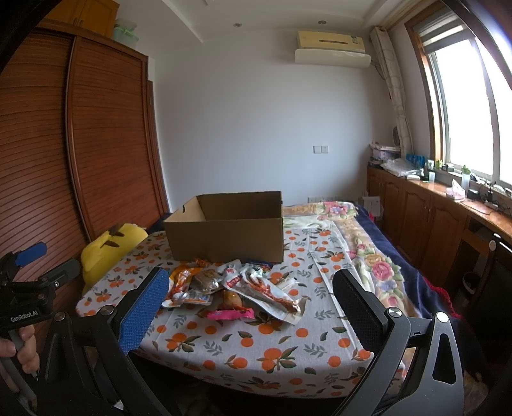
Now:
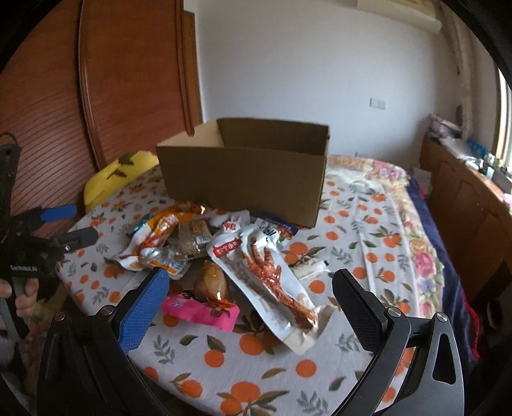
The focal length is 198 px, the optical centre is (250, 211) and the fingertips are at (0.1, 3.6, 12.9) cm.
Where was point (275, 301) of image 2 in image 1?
[272, 302]
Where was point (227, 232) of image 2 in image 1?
[230, 273]
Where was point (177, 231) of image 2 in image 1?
[194, 279]
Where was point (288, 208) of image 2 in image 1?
[263, 253]
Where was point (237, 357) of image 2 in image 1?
[260, 337]
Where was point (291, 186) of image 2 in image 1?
[264, 239]
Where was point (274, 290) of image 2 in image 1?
[269, 296]
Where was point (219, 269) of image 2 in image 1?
[234, 292]
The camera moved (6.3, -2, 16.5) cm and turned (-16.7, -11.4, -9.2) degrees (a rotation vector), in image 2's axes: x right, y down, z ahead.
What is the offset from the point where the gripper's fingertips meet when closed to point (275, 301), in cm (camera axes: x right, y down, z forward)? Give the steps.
Match in image 1: (272, 302)
Lens distortion: too large to triangulate
Estimated depth ≈ 19.4 cm
Right of the camera ≈ 2.6 cm
Down from the camera ≈ 9.6 cm
From the fingertips = (right, down, depth) - fingertips = (2.6, 9.6, 19.4) - (0.1, 3.6, 12.9) = (2.5, 6.0, 6.5) cm
Would closing now pinch that exact spot? no
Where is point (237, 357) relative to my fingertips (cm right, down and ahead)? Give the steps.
Match in image 1: (260, 337)
Lens distortion: large, but it has little effect on this depth
Without the rotation = (260, 337) rotated by (16.7, 11.4, 9.2) degrees = (283, 272)
Shift in y = 272 - 357 = -85 px
Pixels from centre = 272 - 211 = 61 px
Depth = (focal length * move down - pixels from centre * move ahead) / shift = (198 * (-2) - 61 * 16.5) / (-85) = (-396 - 1006.5) / (-85) = -1402.5 / (-85) = 16.5 cm
Right of the camera ≈ -1.4 cm
Down from the camera ≈ 15.3 cm
From the fingertips = (right, down, depth) - fingertips = (-1.4, 15.3, 16.5) - (0.1, 3.6, 12.9) = (-1.5, 11.7, 3.6) cm
Would closing now pinch that exact spot? no
